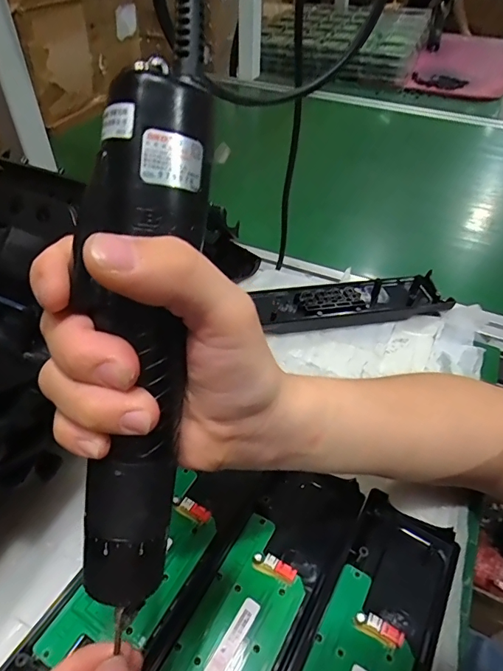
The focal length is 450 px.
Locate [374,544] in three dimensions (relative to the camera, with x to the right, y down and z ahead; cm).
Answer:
(8.5, 14.6, 31.2)

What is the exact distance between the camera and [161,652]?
261 mm

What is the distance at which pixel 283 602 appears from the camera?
0.914 feet

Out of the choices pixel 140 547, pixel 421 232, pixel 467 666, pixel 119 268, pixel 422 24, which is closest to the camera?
pixel 119 268

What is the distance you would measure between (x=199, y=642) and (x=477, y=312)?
0.405m

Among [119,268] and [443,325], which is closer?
[119,268]

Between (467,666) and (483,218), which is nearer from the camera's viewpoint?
(467,666)

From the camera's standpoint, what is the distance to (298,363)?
1.414 feet

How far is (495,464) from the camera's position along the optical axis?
284 mm

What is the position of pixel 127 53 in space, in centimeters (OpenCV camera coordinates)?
(-38.2, -86.7, 137.9)

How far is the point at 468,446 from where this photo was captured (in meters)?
0.278

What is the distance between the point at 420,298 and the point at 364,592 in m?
0.337

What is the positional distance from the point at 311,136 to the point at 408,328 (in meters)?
0.780

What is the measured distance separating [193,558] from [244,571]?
0.114 feet

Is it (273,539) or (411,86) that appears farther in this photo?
(411,86)

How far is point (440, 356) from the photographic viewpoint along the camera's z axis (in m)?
0.437

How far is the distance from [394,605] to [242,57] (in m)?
1.135

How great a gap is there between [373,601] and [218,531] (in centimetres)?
10.9

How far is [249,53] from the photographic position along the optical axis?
103.7cm

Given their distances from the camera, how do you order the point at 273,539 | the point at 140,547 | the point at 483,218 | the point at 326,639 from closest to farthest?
the point at 140,547, the point at 326,639, the point at 273,539, the point at 483,218

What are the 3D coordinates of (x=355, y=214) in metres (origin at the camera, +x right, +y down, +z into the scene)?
(0.258, -0.298, 1.109)

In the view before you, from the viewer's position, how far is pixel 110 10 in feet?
4.094

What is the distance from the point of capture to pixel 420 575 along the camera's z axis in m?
0.300
